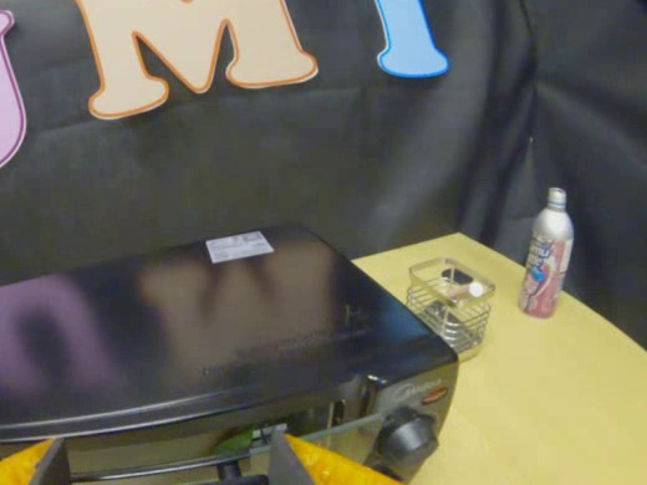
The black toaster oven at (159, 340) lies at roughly 196 mm from the camera.
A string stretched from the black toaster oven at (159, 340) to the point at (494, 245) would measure 912 mm.
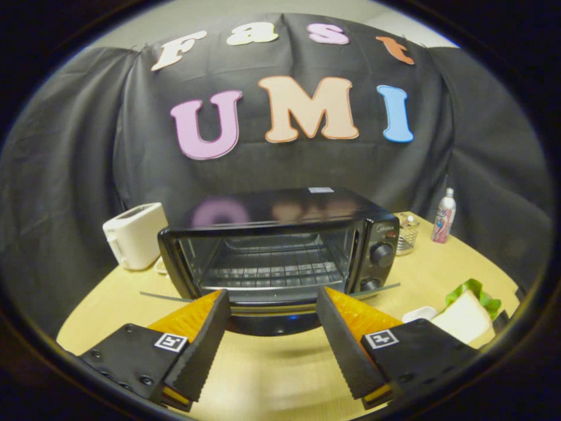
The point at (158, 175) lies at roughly 691 mm from the camera.
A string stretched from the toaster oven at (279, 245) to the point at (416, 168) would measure 755 mm.
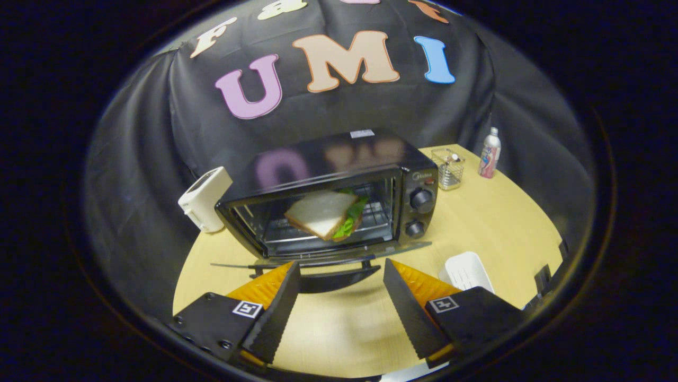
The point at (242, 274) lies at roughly 315 mm from the camera.
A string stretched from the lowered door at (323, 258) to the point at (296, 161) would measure 212 mm.
